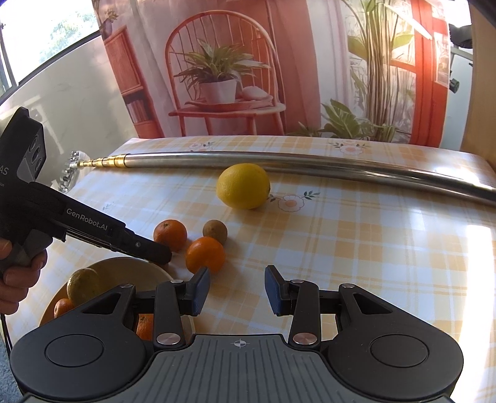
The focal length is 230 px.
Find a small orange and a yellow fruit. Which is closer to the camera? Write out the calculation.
Small orange: at (207, 252), depth ~ 20.7 cm
Yellow fruit: at (243, 186), depth ~ 24.4 cm
Compare the depths: 20.7 < 24.4
Closer to the camera: small orange
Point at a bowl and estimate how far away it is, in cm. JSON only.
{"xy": [116, 270], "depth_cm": 21.7}
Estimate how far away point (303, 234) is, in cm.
23.0
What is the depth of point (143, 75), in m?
0.734
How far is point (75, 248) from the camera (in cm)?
29.2
